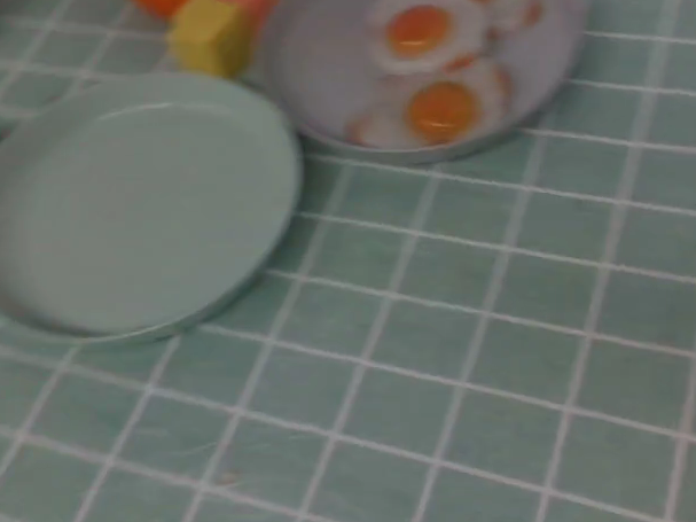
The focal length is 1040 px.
> Looking at this photo, what's the depth of the surface at (326, 435)?
47.2 centimetres
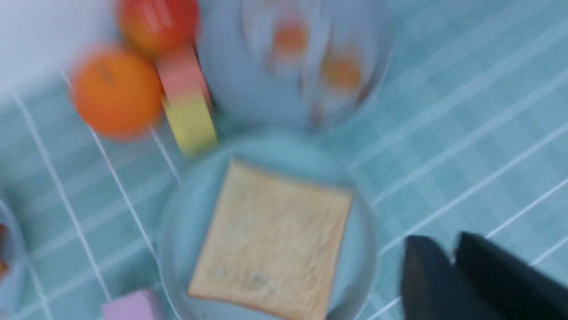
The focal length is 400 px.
> Looking at this photo, what's the depth of the surface at (158, 44)?
35.4 centimetres
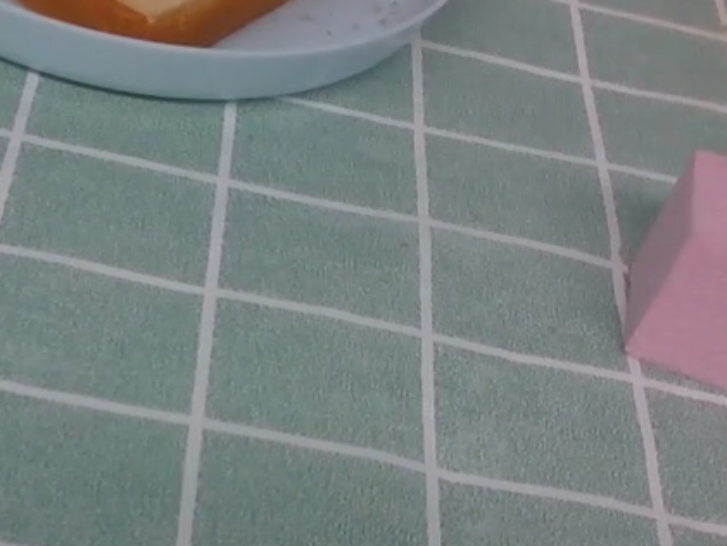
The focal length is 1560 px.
> Looking at this photo, what's the depth of the surface at (159, 370)?
30.3 centimetres
